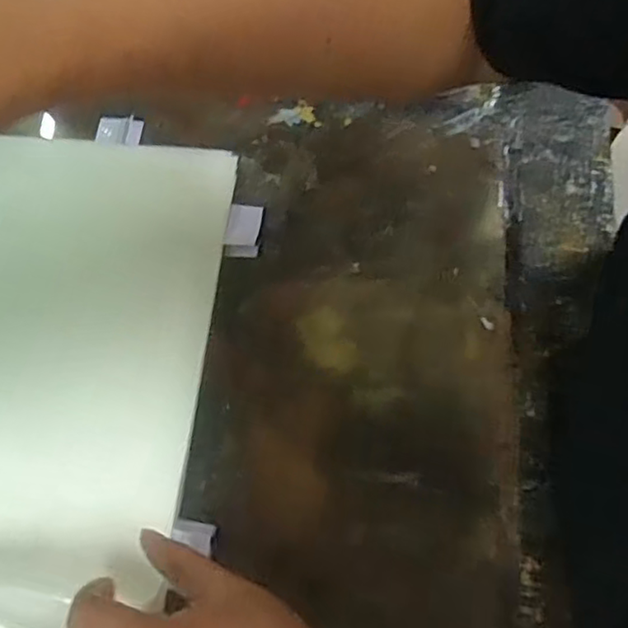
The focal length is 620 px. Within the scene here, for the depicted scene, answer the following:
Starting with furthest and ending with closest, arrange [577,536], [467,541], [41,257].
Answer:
[467,541], [41,257], [577,536]

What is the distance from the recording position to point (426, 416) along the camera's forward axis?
609mm

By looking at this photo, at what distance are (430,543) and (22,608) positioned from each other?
0.33 meters

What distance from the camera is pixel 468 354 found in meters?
0.59

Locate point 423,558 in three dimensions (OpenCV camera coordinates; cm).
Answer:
(8.8, 18.9, 58.9)

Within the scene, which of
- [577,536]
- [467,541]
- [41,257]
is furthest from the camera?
[467,541]

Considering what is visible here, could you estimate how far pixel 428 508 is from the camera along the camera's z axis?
0.60 meters

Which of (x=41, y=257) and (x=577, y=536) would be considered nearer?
(x=577, y=536)

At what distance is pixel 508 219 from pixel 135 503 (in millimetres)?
339

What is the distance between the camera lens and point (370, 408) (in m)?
0.62

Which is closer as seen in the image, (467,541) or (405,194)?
(405,194)

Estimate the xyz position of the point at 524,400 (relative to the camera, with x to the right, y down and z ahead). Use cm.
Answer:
(14.7, 5.1, 47.4)

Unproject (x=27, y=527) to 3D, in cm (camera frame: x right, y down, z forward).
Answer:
(-19.4, 13.3, 45.3)

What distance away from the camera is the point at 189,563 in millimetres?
389

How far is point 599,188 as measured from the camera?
49.3 cm

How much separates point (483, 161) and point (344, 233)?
0.13 metres

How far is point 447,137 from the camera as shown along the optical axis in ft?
1.65

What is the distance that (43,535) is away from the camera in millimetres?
450

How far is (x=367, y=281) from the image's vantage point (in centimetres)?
59.2

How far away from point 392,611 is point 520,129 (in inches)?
15.77

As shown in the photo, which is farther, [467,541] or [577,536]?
[467,541]

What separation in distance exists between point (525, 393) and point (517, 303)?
63mm

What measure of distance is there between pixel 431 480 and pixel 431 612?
9.6 centimetres
